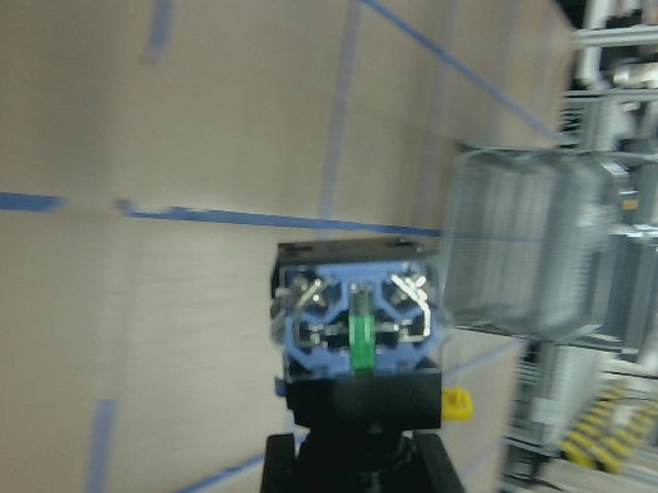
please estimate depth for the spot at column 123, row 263 38.8 cm.
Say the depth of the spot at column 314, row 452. 13.1 cm.
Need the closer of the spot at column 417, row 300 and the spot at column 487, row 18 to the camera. The spot at column 417, row 300.
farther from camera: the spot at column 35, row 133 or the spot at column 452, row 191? The spot at column 452, row 191.
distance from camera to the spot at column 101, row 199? 36.9 cm.
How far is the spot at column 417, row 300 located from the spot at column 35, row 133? 28.7 cm.
